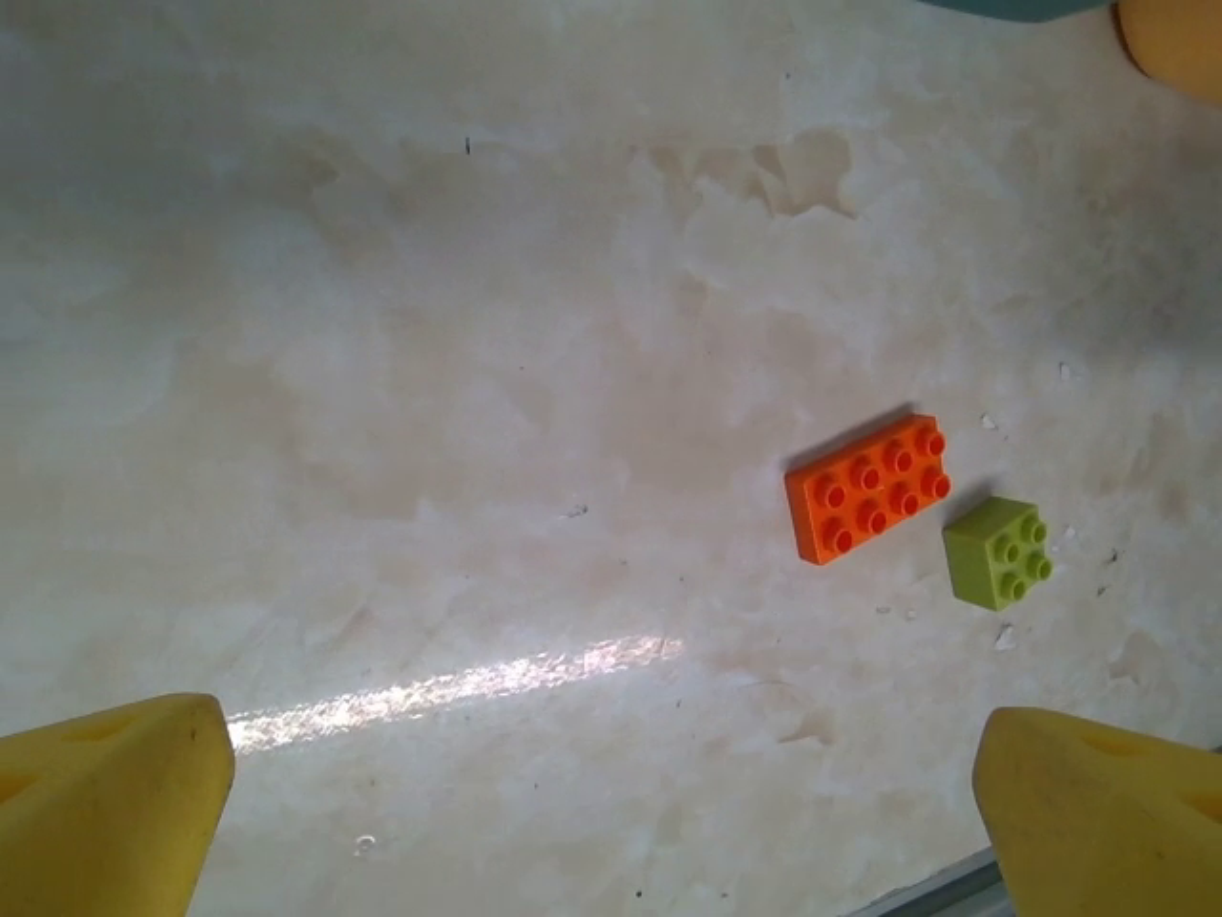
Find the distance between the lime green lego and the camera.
27.9 centimetres
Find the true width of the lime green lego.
3.8 centimetres
